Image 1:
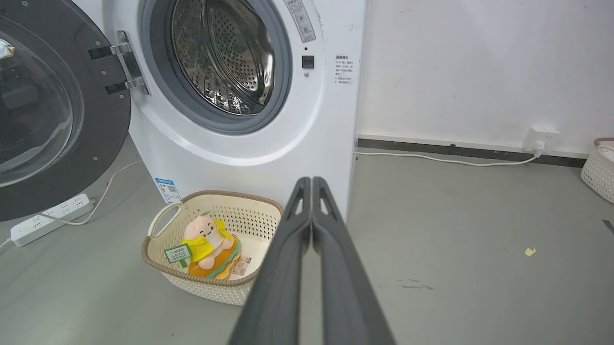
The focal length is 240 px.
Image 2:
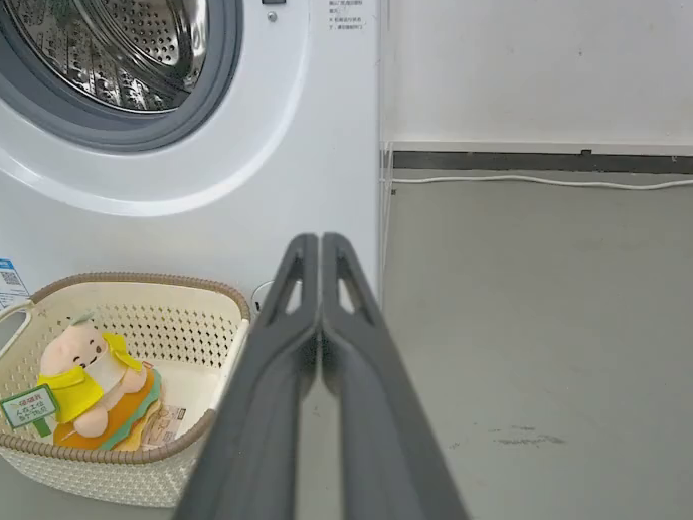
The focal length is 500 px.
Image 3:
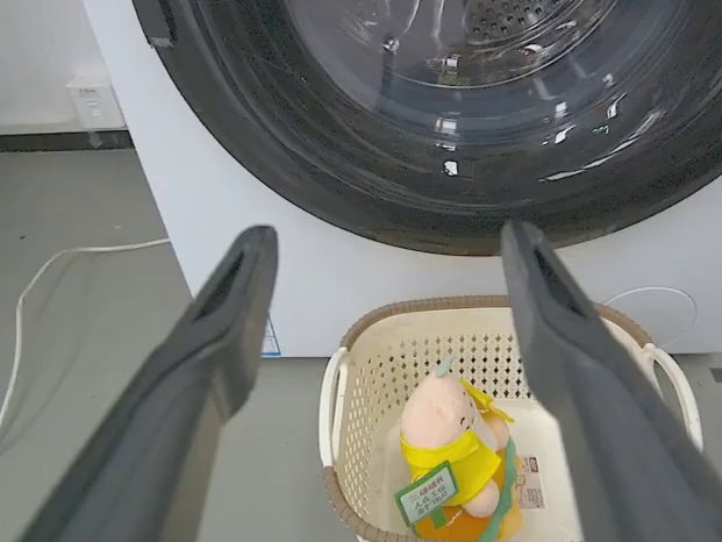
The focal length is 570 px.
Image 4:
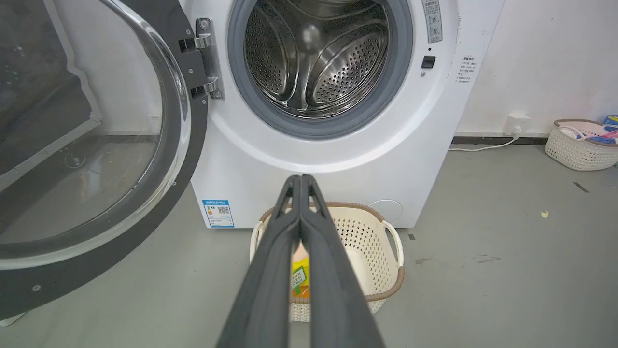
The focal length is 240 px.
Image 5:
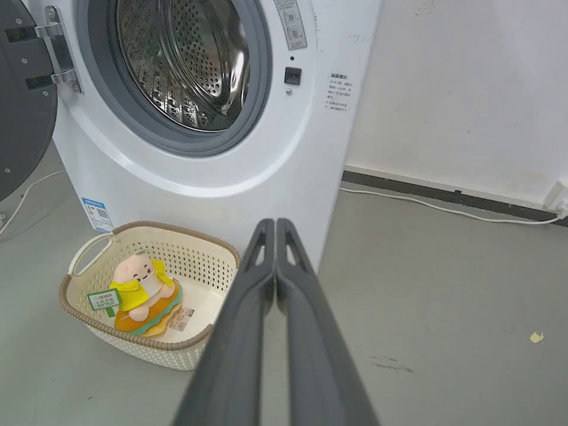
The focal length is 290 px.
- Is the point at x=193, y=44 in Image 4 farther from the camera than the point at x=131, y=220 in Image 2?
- No
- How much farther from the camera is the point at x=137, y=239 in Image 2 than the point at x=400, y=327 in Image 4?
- 111 mm
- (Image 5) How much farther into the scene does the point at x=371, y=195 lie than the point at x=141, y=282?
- 503 mm
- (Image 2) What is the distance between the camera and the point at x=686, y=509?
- 552 mm
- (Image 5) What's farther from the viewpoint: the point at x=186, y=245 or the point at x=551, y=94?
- The point at x=551, y=94
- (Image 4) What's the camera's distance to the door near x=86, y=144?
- 288 mm
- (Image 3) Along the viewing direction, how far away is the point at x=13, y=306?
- 886 mm
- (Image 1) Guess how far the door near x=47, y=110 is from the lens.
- 433 mm
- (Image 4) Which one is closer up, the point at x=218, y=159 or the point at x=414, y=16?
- The point at x=414, y=16
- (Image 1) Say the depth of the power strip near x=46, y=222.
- 758 mm
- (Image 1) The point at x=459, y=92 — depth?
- 854 mm
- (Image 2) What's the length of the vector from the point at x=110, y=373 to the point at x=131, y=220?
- 183 mm
